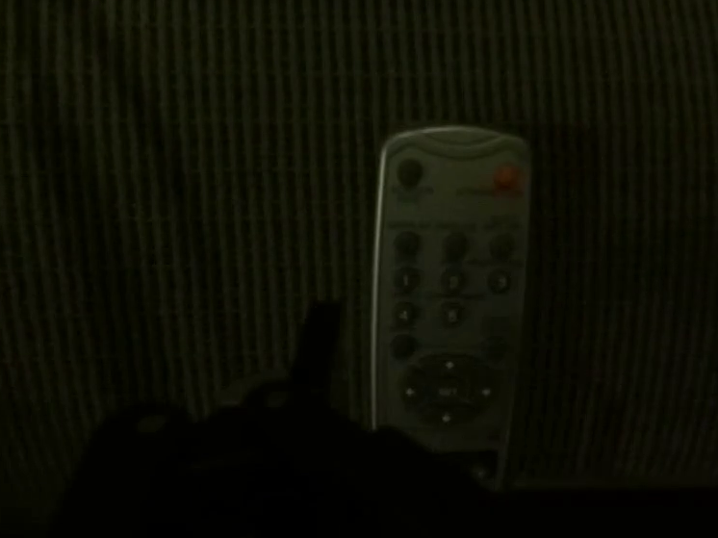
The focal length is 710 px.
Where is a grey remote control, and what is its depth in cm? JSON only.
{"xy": [454, 168], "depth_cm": 19.8}
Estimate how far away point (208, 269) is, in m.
0.21
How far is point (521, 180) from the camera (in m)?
0.20
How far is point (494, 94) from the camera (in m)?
0.21
